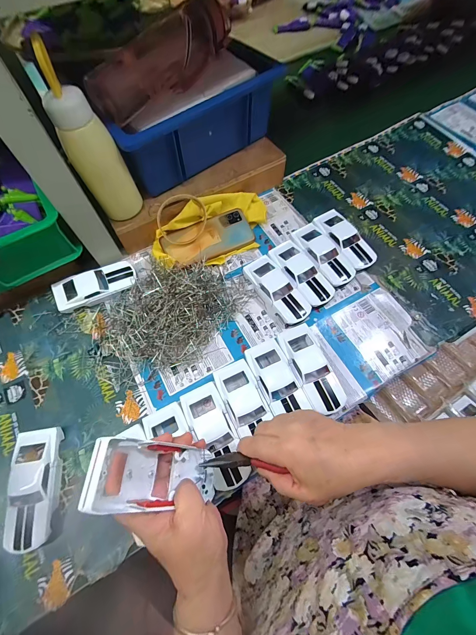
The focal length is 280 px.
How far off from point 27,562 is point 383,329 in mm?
563

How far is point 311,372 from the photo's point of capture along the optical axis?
0.418 metres

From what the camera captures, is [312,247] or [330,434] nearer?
[330,434]

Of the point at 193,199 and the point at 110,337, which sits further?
the point at 193,199

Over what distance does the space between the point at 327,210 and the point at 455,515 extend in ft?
1.646

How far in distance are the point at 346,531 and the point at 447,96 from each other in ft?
4.405

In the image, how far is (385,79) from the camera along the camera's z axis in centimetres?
76.2

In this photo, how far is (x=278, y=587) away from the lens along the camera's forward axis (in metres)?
0.272

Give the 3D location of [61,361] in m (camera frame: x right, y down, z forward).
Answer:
(-0.275, 0.069, 0.430)

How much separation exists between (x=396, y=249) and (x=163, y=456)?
517 millimetres

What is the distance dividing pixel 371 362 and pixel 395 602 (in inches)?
11.34

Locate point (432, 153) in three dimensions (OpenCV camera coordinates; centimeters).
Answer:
(45.2, -38.1, 64.3)

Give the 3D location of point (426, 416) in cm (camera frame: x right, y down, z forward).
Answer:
(42.1, 22.0, 61.7)

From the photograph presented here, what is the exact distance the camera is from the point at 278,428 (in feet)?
0.916

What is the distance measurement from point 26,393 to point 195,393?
0.258 m

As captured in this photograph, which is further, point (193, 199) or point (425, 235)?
point (425, 235)

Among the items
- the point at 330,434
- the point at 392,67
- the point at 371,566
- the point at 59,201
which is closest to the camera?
the point at 371,566

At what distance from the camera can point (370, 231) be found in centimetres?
53.6

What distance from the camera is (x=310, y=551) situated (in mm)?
280

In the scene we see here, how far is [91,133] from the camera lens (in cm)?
35.3

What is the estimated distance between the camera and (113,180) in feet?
1.338

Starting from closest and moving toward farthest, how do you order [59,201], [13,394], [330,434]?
[330,434] → [59,201] → [13,394]

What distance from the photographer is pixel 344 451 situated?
25.1 cm
